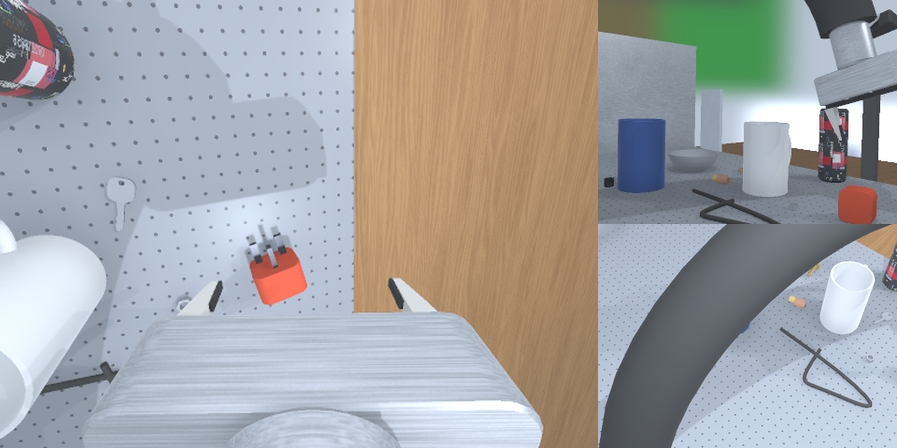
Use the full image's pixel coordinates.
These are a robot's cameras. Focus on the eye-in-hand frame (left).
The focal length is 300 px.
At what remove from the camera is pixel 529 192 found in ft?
4.04

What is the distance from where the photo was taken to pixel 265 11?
0.22m

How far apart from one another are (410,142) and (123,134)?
973 mm

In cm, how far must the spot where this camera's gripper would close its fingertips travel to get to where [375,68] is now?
93.1

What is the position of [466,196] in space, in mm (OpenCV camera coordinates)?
(636, -104, 1154)

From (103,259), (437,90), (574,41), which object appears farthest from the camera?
(574,41)

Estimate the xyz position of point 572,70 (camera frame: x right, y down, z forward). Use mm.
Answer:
(1001, -561, 1111)

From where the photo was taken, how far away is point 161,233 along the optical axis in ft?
0.81

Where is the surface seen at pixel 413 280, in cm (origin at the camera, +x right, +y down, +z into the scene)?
(45.8, 22.5, 120.9)

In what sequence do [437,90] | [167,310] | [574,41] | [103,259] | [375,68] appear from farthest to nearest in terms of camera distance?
[574,41]
[437,90]
[375,68]
[167,310]
[103,259]

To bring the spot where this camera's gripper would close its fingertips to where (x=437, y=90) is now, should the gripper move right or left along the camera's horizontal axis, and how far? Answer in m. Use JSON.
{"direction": "right", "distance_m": 0.449}

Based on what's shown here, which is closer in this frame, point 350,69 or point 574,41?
point 350,69

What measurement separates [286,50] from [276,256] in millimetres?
164

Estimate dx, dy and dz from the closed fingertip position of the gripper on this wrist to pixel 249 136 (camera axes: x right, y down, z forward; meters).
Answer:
(-0.043, -0.103, 0.070)

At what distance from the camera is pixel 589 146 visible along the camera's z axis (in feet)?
4.08

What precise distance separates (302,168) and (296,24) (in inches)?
4.25

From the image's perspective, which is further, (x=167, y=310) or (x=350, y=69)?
(x=167, y=310)

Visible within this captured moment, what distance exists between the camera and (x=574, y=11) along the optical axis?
104.2 centimetres

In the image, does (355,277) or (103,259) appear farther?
(355,277)

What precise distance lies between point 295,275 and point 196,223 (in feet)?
0.30

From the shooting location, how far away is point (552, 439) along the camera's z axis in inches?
74.08

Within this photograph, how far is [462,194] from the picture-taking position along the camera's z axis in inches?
45.14

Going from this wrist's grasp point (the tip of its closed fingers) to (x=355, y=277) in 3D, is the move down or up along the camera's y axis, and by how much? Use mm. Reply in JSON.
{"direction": "down", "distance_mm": 164}

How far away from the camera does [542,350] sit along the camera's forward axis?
5.179 ft

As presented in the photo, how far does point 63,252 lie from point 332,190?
210mm

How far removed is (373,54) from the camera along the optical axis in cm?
90.7

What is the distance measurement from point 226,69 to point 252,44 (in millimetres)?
26
